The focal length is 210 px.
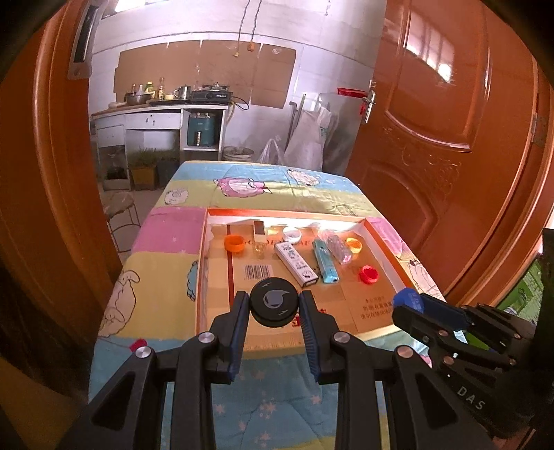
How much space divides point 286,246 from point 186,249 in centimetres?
14.6

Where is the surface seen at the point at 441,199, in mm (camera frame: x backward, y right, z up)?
(-529, 542, 139)

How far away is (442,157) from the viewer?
0.500 m

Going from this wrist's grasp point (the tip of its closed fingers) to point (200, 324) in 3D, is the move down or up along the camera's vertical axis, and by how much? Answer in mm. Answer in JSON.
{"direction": "down", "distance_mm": 48}

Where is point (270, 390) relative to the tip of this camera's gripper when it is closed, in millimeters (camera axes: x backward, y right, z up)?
(-38, -5, -108)

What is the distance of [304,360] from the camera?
7.79 inches

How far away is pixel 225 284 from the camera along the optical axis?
0.816ft

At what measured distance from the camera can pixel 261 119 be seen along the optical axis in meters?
1.788

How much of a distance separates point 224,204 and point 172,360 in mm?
362

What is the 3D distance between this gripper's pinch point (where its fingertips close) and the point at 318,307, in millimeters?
141

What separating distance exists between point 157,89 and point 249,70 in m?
0.894

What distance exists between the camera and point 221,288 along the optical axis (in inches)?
9.58

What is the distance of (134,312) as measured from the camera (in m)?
0.195

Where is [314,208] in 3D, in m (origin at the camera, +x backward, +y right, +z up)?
(-0.457, 0.086, 0.074)

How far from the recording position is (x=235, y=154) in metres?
1.741

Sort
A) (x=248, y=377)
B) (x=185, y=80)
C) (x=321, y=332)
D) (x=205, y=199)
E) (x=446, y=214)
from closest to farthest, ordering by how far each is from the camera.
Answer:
(x=321, y=332) → (x=248, y=377) → (x=205, y=199) → (x=446, y=214) → (x=185, y=80)

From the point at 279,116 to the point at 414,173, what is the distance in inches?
62.26

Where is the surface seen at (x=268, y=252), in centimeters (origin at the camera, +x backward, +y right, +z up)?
(-31.0, -0.9, -1.5)

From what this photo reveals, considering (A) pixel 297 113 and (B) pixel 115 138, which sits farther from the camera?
(A) pixel 297 113

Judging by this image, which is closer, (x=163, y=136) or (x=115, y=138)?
(x=115, y=138)

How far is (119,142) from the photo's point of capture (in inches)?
49.44

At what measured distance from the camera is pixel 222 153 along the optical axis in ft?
5.574

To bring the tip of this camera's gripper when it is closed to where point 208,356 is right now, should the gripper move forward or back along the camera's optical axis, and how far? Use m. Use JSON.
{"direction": "back", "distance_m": 0.059}

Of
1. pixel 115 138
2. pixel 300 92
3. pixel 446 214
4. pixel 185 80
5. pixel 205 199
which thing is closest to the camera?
pixel 205 199

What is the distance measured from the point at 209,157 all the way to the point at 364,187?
1242 mm

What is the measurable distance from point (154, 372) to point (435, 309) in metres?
0.195

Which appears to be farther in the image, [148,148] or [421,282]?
[148,148]
